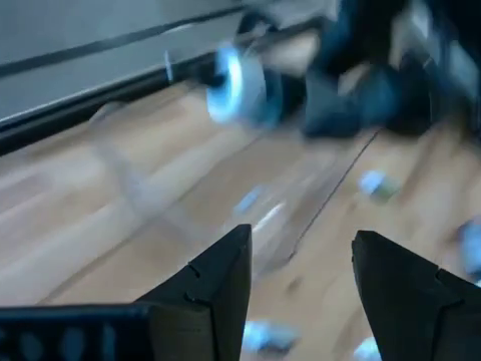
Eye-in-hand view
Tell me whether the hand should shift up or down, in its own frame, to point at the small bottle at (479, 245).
Down.
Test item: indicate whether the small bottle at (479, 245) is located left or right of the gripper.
Right.
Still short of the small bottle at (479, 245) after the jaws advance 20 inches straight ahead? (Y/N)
N.
